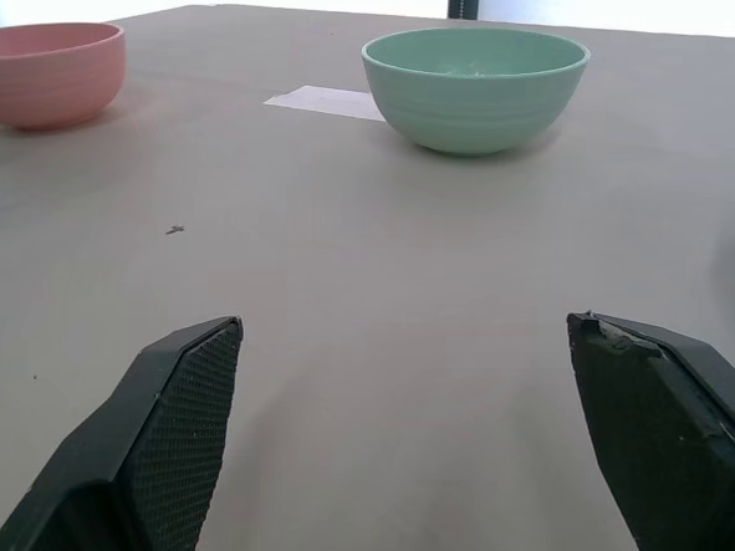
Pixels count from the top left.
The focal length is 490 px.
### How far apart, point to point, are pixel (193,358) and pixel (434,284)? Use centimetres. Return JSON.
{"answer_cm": 13.7}

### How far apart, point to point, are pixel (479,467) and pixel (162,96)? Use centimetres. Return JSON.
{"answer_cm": 42.1}

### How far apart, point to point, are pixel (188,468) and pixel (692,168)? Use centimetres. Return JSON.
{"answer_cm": 32.4}

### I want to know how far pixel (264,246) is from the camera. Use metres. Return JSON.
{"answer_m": 0.229}

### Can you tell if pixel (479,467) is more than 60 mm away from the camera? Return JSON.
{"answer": true}

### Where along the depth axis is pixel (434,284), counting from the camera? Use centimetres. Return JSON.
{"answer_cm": 20.4}

